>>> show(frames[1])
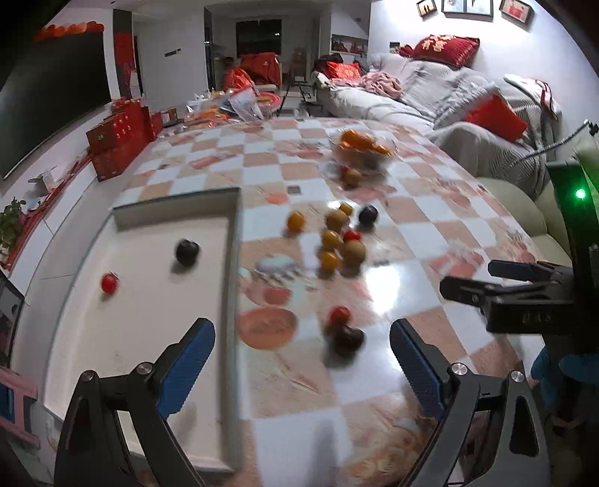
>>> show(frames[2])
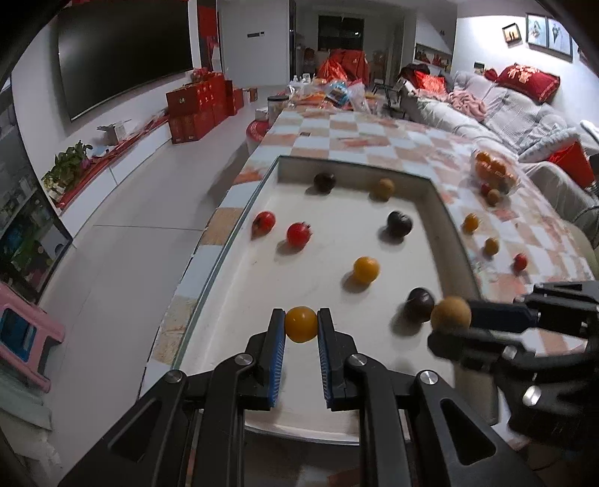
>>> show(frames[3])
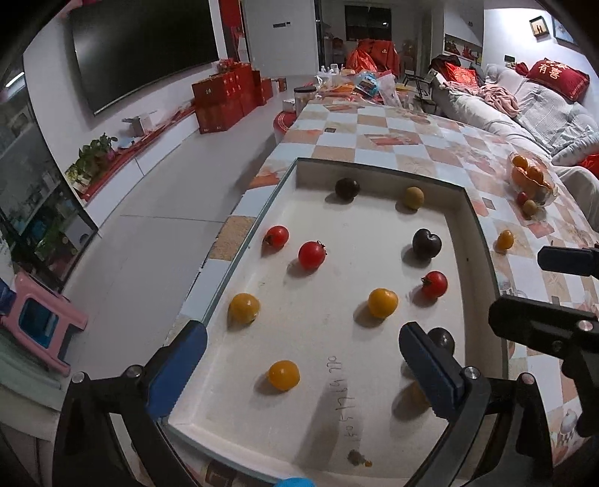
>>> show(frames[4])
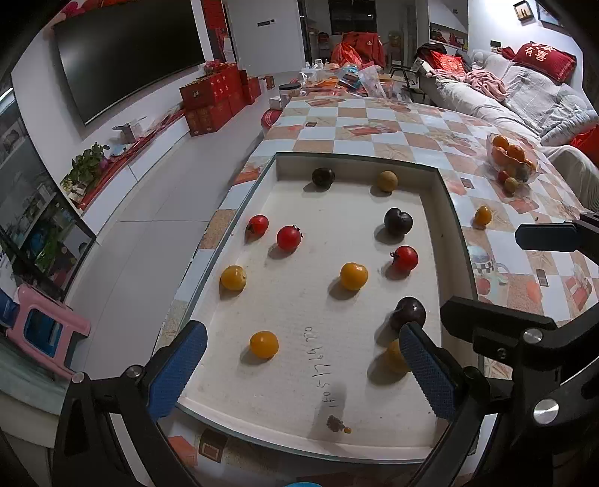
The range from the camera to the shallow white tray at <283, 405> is 13 cm.
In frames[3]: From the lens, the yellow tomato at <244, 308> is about 16 cm away.
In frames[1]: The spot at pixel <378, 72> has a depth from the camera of 159 cm.
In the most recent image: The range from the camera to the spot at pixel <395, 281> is 18 cm.
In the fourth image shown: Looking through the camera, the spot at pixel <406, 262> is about 18 cm away.
